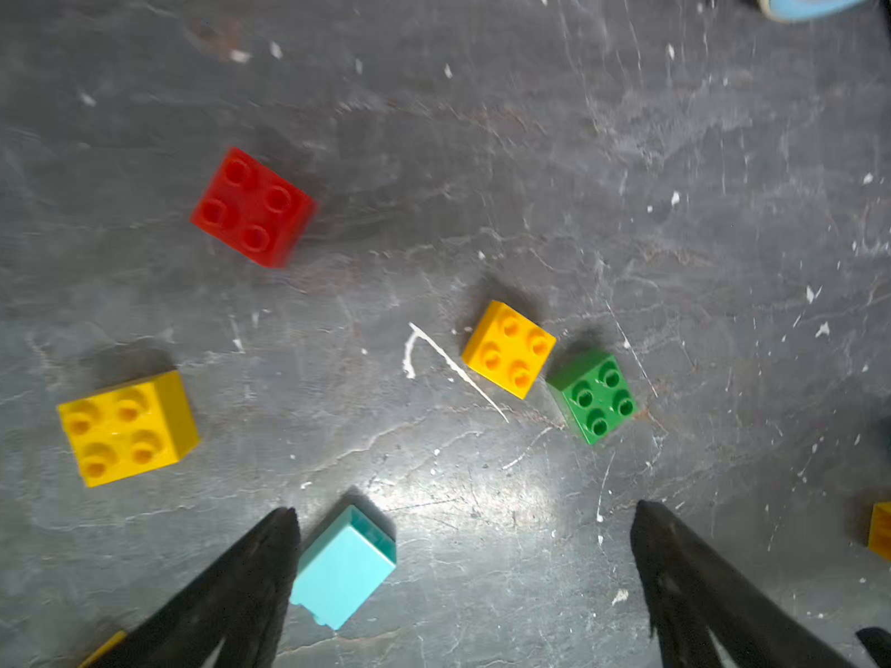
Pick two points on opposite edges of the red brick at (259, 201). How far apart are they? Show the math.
Actual span ≈ 3.1 cm
Edges: (231, 248), (277, 174)
Apparent span = √((277 − 231)² + (248 − 174)²) = 87 px
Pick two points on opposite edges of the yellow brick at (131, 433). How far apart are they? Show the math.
Actual span ≈ 3.2 cm
Edges: (117, 388), (144, 473)
Apparent span = √((144 − 117)² + (473 − 388)²) = 89 px
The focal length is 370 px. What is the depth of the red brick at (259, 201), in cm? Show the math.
Depth = focal length × actual span ÷ apparent span = 370 × 3.1 ÷ 87 = 13.2 cm
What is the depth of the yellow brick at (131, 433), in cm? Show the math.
Depth = focal length × actual span ÷ apparent span = 370 × 3.2 ÷ 89 = 13.3 cm
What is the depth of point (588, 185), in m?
0.191
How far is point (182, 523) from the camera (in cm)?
16.7
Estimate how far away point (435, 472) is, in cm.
19.0
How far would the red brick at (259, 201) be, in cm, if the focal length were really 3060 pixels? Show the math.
Depth = focal length × actual span ÷ apparent span = 3060 × 3.1 ÷ 87 = 109.0 cm
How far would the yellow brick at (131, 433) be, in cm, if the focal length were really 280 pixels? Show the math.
Depth = focal length × actual span ÷ apparent span = 280 × 3.2 ÷ 89 = 10.1 cm
